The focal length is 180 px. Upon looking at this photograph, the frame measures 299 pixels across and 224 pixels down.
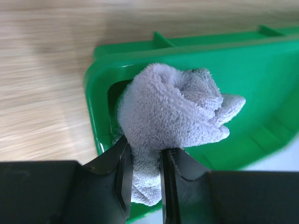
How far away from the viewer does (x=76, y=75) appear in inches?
6.07

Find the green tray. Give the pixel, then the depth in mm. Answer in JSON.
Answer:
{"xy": [100, 89], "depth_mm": 104}

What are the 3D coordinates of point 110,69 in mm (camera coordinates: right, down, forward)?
(-21, -23, 98)

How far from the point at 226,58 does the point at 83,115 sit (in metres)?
0.139

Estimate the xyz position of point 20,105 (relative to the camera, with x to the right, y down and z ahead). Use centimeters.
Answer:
(-10.7, -0.5, 15.0)

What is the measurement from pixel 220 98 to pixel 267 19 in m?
0.153

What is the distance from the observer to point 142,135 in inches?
4.21

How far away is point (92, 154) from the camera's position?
227 mm

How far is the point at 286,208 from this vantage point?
2.9 cm

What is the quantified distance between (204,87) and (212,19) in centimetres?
9.7

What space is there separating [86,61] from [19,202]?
13.6 cm

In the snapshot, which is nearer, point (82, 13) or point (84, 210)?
point (84, 210)

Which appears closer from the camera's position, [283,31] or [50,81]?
[50,81]

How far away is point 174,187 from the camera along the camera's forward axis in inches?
2.60

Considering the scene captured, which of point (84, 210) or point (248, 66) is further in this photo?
point (248, 66)

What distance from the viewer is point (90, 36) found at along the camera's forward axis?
13.9 centimetres

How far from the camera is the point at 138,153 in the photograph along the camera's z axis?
11.1cm

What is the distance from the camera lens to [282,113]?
1.258 ft

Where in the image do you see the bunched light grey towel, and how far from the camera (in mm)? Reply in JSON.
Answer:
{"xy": [172, 112], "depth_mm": 102}
